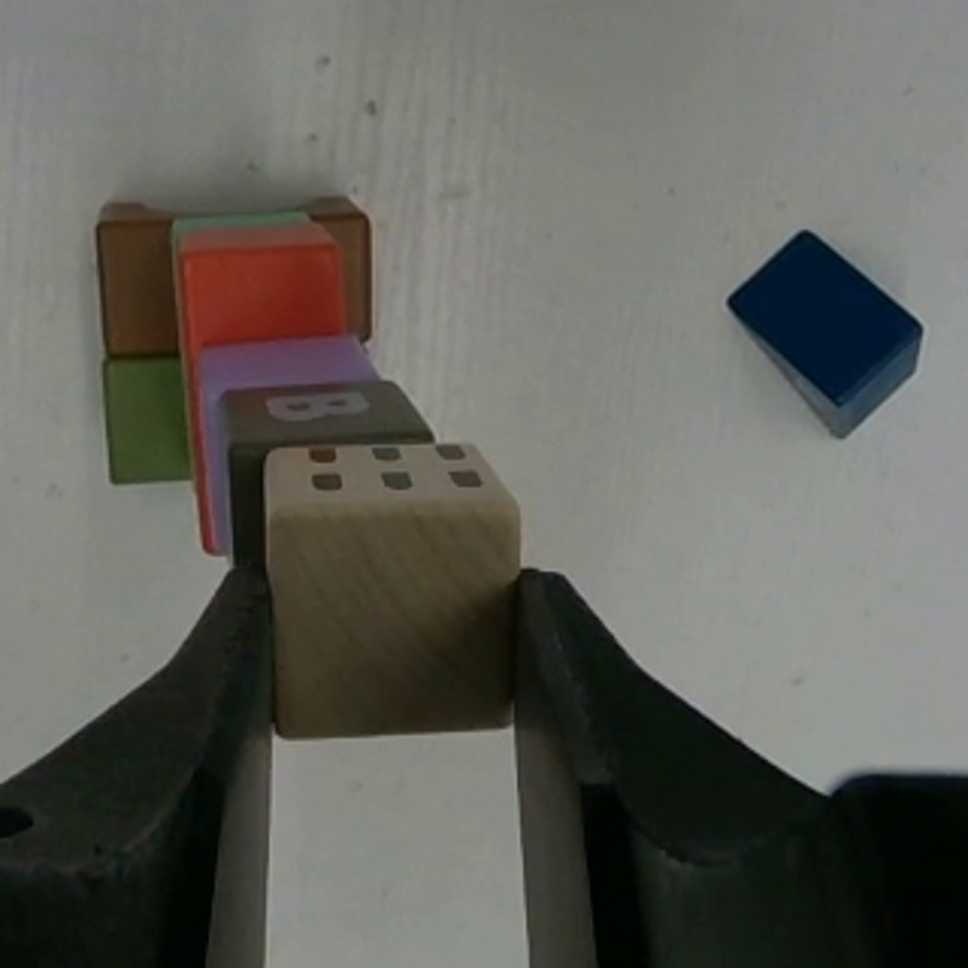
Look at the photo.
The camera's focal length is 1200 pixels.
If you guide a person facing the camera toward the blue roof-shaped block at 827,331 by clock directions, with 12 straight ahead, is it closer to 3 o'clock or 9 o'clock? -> 9 o'clock
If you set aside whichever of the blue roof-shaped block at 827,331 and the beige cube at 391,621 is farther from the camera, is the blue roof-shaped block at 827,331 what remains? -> no
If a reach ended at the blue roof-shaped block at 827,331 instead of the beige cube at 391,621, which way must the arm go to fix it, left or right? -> left
